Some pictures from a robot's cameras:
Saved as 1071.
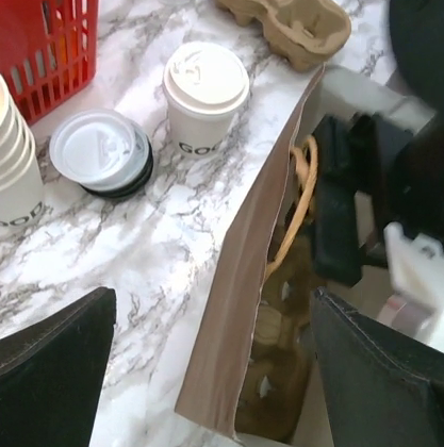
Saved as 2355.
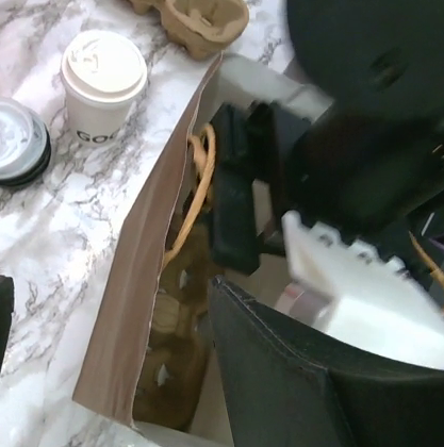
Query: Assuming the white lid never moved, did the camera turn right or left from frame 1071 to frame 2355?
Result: right
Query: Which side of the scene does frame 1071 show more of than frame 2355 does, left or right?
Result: left
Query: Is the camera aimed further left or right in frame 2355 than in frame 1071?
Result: right
